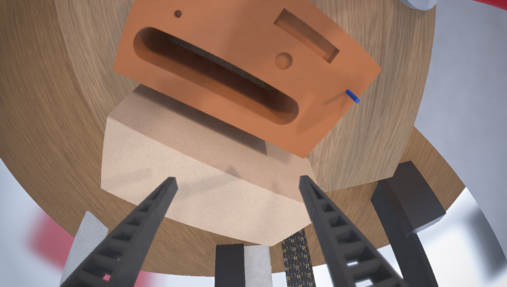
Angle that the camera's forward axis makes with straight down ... 38 deg
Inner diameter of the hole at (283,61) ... 1.4 cm
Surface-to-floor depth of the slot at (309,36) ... 0.8 cm
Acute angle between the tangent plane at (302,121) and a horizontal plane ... 0 deg
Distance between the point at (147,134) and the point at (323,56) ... 15.6 cm
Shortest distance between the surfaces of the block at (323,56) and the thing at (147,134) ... 2.7 cm
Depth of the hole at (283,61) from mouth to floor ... 0.3 cm
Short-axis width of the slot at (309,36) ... 1.4 cm
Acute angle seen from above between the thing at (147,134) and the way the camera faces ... 51 deg
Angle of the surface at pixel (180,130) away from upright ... 0 deg
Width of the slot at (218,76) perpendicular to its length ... 2.7 cm
